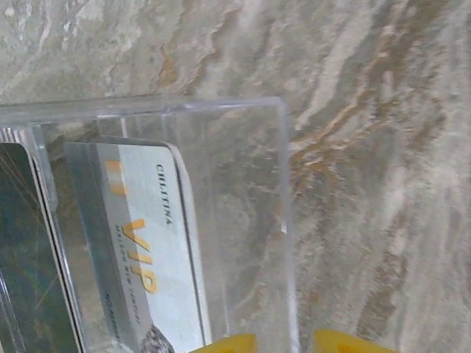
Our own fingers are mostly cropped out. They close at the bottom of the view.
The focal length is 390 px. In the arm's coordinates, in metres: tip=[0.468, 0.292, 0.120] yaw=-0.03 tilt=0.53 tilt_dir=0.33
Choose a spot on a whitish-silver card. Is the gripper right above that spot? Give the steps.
Whitish-silver card: at (146, 252)
Spot straight below the gripper: (180, 232)
Error right in the picture ≈ -0.022 m
Error up in the picture ≈ 0.013 m (as if seen from straight overhead; perspective puts the point's pixel below the landing spot)
Picture right, in the arm's axes = (cos(yaw), sin(yaw)) = (cos(-0.03), sin(-0.03)) = (1.000, -0.030)
Picture up, in the arm's axes = (-sin(yaw), cos(yaw)) = (0.030, 1.000)
Move = error right * picture right + error up * picture up = -0.022 * (1.000, -0.030) + 0.013 * (0.030, 1.000) = (-0.022, 0.014) m
New position = tip + move = (0.468, 0.292) + (-0.022, 0.014) = (0.446, 0.306) m
Distance to move = sqrt((-0.022)^2 + 0.014^2) = 0.026 m
Lined up (within 0.02 m)? 0.026 >= 0.02, so no
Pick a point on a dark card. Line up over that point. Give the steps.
Dark card: at (12, 271)
Spot straight below the gripper: (180, 232)
Error right in the picture ≈ -0.061 m
Error up in the picture ≈ 0.006 m (as if seen from straight overhead; perspective puts the point's pixel below the landing spot)
Picture right, in the arm's axes = (cos(yaw), sin(yaw)) = (cos(-0.03), sin(-0.03)) = (1.000, -0.030)
Picture up, in the arm's axes = (-sin(yaw), cos(yaw)) = (0.030, 1.000)
Move = error right * picture right + error up * picture up = -0.061 * (1.000, -0.030) + 0.006 * (0.030, 1.000) = (-0.061, 0.008) m
New position = tip + move = (0.468, 0.292) + (-0.061, 0.008) = (0.407, 0.300) m
Distance to move = sqrt((-0.061)^2 + 0.008^2) = 0.062 m
Lined up before the move (within 0.02 m)? 0.062 >= 0.02, so no
